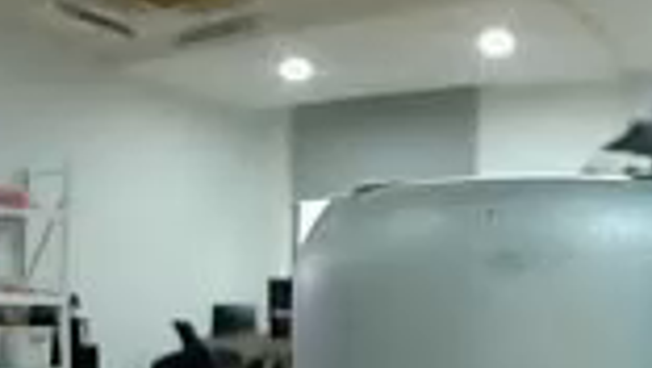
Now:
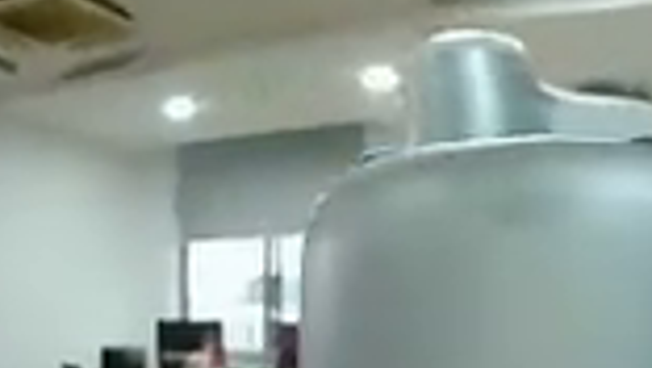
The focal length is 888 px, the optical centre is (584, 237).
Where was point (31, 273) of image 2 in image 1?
[146, 232]
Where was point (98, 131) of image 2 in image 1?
[215, 93]
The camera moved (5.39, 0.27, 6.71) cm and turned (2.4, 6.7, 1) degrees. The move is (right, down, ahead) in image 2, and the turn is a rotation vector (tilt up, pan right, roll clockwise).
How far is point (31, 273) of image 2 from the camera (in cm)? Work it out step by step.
Same point in image 1: (146, 232)
Lens distortion: too large to triangulate
Depth ≈ 462.1 cm
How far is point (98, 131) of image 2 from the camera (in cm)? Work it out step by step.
Same point in image 1: (215, 93)
Lens distortion: too large to triangulate
Depth ≈ 515.6 cm
